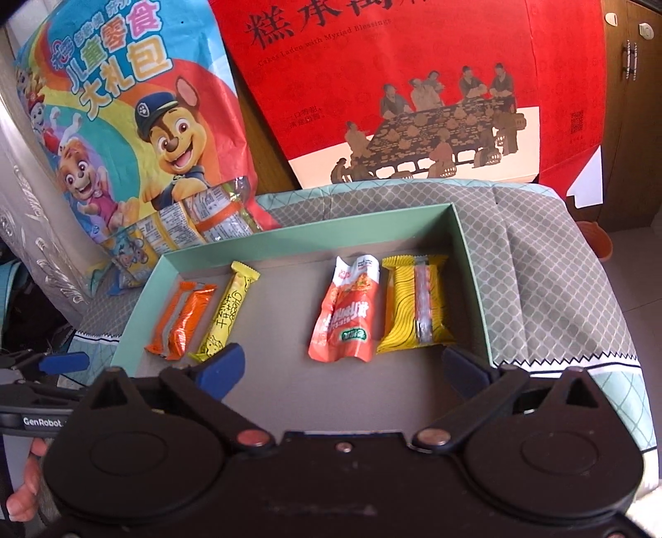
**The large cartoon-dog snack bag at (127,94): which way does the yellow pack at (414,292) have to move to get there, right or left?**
left

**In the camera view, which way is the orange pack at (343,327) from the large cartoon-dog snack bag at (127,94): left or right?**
right

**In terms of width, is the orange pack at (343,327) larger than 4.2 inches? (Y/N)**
N

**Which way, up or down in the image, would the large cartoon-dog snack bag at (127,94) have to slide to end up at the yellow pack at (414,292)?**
down

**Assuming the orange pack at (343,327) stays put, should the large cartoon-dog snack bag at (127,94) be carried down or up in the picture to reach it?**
down

